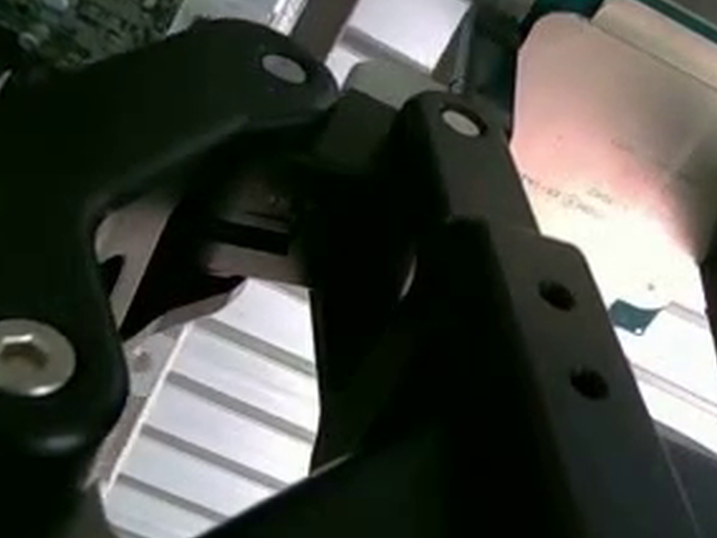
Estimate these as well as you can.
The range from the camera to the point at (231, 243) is 11cm.
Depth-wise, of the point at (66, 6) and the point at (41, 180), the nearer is the point at (41, 180).
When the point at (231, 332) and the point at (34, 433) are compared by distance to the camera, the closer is the point at (34, 433).
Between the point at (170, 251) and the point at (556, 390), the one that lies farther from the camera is the point at (170, 251).
